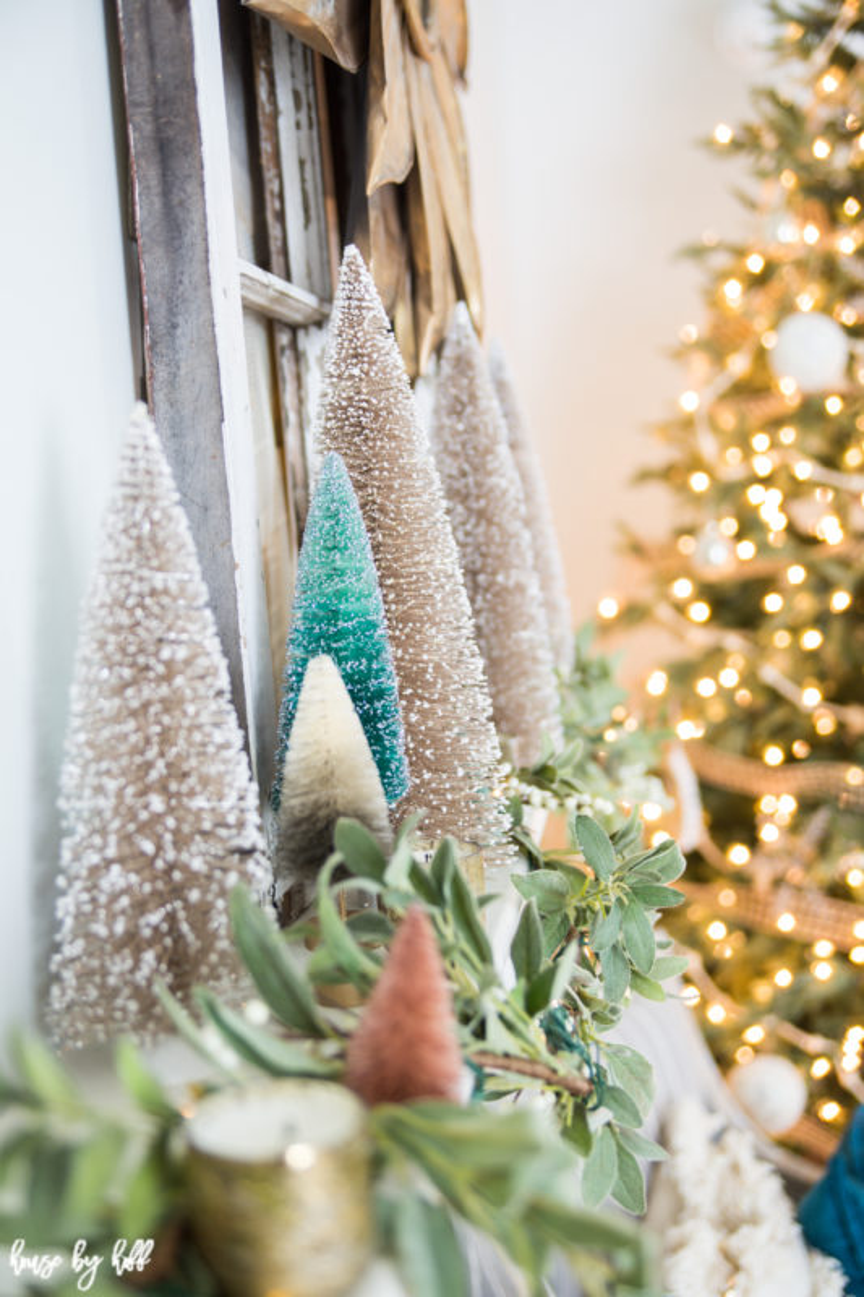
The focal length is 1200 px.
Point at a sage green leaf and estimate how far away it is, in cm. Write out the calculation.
Position in the image: (273, 967)
Edges: (232, 892), (312, 1035)
Size in pixels = √((312 - 232)² + (1035 - 892)²) = 164 px
True size ≈ 6.6 cm
Distance from the camera = focal length · true size / size in pixels = 1200 · 6.6 / 164 = 48.3 cm
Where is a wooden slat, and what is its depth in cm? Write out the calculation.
Position in the image: (279, 297)
Edges: (240, 278), (325, 318)
Size in pixels = √((325 - 240)² + (318 - 278)²) = 94 px
True size ≈ 6.2 cm
Distance from the camera = focal length · true size / size in pixels = 1200 · 6.2 / 94 = 79.1 cm
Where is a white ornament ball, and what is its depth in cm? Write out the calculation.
Position in the image: (770, 1091)
Edges: (744, 1064), (796, 1121)
Size in pixels = √((796 - 744)² + (1121 - 1064)²) = 77 px
True size ≈ 8.8 cm
Distance from the camera = focal length · true size / size in pixels = 1200 · 8.8 / 77 = 137.1 cm
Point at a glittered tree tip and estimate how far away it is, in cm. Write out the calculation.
Position in the image: (407, 1025)
Edges: (397, 1103), (419, 907)
Size in pixels = √((419 - 397)² + (1103 - 907)²) = 197 px
True size ≈ 7.1 cm
Distance from the camera = focal length · true size / size in pixels = 1200 · 7.1 / 197 = 43.2 cm
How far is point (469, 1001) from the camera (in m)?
0.529
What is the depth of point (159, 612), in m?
0.535
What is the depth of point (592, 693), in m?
1.134
